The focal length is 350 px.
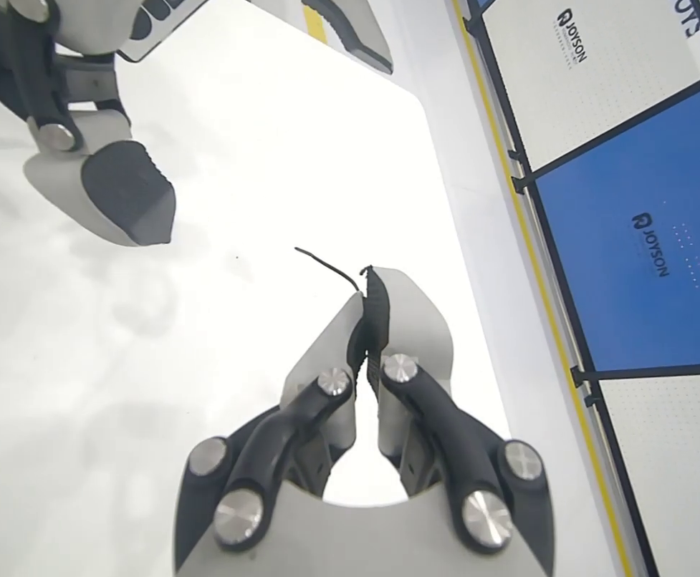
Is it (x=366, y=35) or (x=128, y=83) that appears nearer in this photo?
(x=366, y=35)

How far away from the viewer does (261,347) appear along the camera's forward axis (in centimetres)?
31.2

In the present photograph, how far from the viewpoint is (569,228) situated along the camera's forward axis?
6.705ft

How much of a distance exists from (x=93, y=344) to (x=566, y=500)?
2.207 metres

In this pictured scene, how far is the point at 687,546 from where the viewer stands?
155.5 cm

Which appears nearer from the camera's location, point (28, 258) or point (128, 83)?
point (28, 258)

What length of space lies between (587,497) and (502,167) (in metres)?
2.116

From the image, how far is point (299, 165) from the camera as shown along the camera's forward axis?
1.307 ft

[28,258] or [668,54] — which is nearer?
[28,258]

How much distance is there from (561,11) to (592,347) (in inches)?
87.21

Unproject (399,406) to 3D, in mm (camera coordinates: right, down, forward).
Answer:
(14, 31, 84)

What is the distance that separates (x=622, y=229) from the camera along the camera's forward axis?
5.980ft

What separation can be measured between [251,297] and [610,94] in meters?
2.571

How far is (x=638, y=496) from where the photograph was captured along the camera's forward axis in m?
1.737

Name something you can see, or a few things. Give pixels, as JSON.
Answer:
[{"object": "zip tie", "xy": [325, 265]}]

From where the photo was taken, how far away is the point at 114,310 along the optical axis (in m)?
0.255

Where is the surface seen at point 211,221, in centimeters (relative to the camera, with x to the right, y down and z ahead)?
(-12.9, -6.4, 31.8)

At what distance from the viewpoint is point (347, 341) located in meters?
0.102
